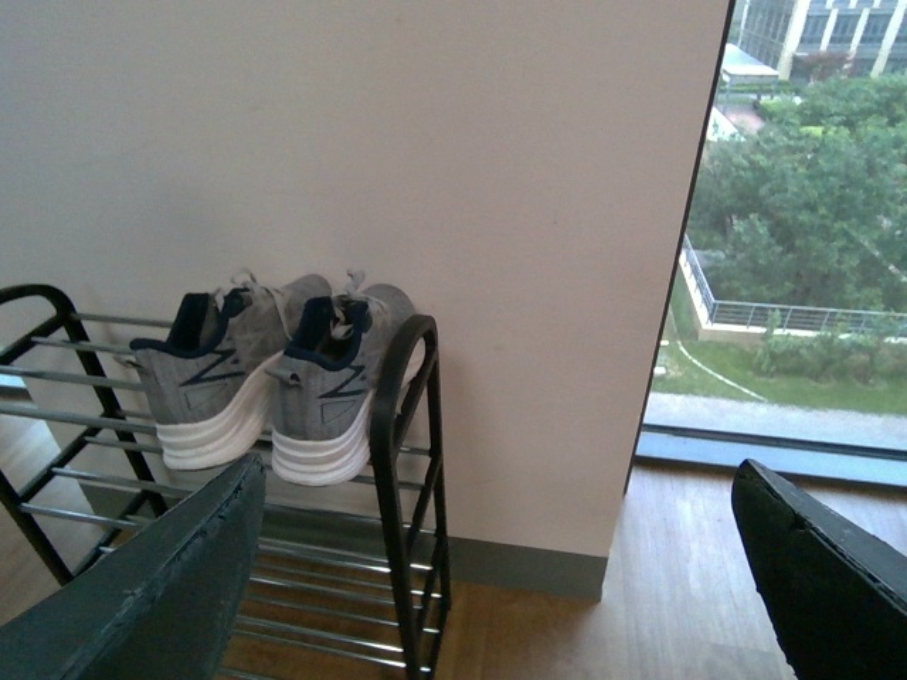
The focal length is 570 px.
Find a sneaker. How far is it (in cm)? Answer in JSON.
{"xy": [206, 381], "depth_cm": 41.1}
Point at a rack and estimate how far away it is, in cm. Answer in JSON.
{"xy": [355, 601], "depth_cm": 91.8}
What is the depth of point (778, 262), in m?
0.972
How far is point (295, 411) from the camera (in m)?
0.416
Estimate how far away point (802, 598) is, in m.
0.082
